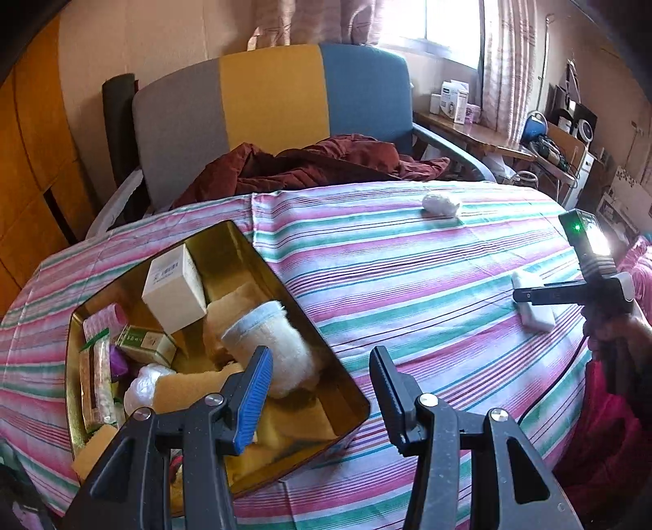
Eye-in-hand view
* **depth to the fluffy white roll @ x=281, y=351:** 180 mm.
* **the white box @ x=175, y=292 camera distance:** 207 mm.
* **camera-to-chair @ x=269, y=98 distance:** 703 mm.
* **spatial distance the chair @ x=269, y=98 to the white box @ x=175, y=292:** 838 mm.
